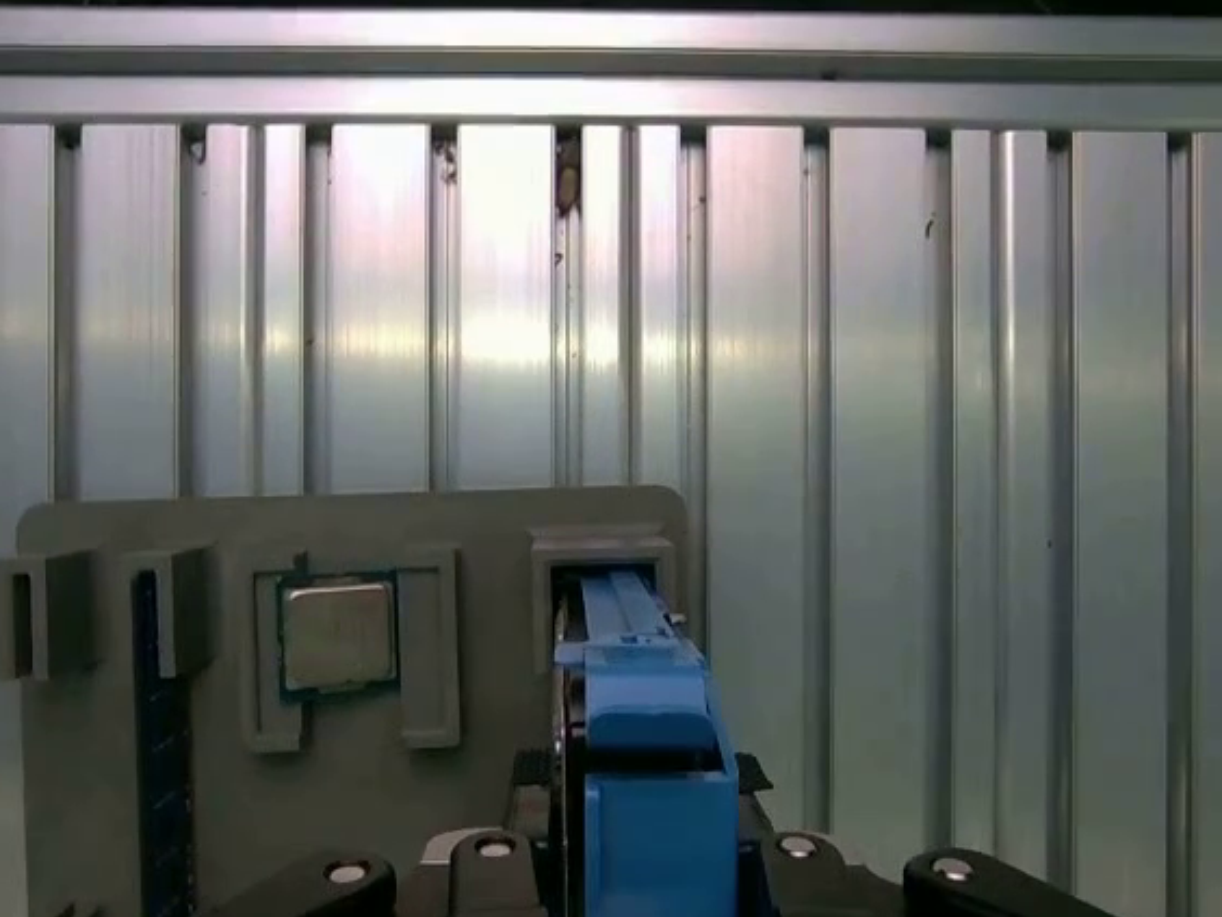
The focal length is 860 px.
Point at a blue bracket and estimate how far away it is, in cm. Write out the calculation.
Location: (657, 822)
Opposite edges: (585, 777), (732, 761)
Apparent span = sqrt((732 - 585)**2 + (777 - 761)**2) = 148 px
Real span ~ 2.1 cm
Depth = focal length * real span / apparent span = 860 * 2.1 / 148 = 12.2 cm
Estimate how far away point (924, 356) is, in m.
0.279
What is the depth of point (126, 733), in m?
0.265
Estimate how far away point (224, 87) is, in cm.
27.3
